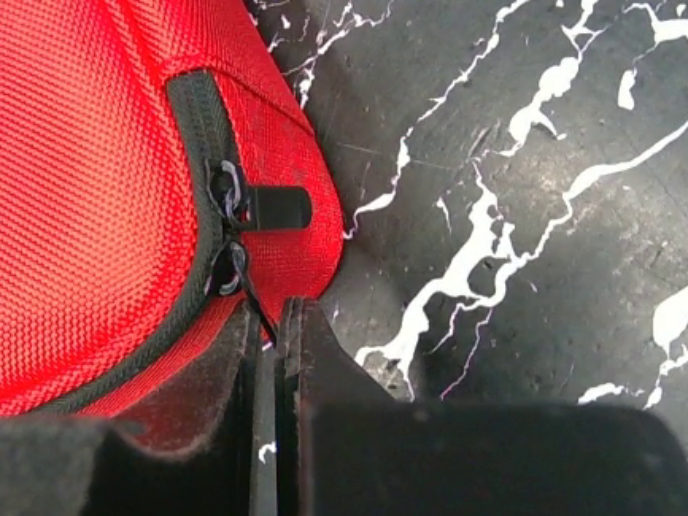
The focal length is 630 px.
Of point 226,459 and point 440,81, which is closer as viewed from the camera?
point 226,459

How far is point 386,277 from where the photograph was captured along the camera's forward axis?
20.8 cm

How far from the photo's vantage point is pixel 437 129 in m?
0.202

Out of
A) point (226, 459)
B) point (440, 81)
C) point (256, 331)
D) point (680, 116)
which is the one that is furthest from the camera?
point (440, 81)

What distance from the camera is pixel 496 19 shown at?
195 millimetres

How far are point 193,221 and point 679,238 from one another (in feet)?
0.442

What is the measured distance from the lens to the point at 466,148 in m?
0.199

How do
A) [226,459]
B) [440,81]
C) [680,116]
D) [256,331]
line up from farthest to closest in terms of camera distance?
[440,81] → [680,116] → [256,331] → [226,459]

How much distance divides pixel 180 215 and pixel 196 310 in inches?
0.84

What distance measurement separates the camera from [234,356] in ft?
0.334

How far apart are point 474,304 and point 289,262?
63 mm

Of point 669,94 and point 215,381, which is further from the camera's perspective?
point 669,94

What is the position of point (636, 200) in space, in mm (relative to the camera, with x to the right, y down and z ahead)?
(84, -17, 183)

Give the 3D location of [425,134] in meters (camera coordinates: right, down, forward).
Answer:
(0.026, -0.040, 0.203)

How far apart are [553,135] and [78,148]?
13.5 centimetres

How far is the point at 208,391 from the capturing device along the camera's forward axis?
0.086 meters

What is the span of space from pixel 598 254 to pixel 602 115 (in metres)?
0.041

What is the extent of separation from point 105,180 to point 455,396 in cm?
12.5

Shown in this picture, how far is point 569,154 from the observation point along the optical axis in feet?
0.620

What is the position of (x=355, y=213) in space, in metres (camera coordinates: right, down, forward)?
(0.004, -0.015, 0.211)

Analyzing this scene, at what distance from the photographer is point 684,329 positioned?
0.589 feet

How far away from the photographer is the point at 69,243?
0.138 metres

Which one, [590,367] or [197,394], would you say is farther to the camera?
[590,367]
